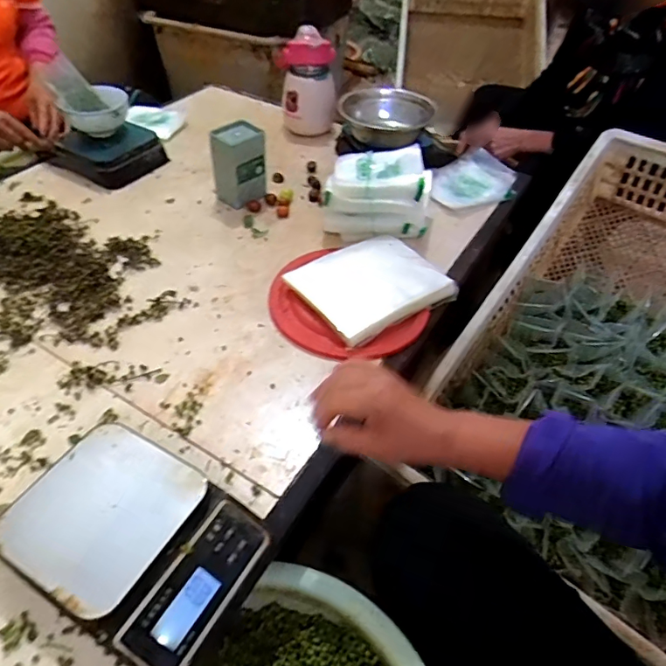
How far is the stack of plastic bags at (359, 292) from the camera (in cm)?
71.1
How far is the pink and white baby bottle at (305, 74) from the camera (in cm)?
105.4
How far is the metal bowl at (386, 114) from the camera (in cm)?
96.9
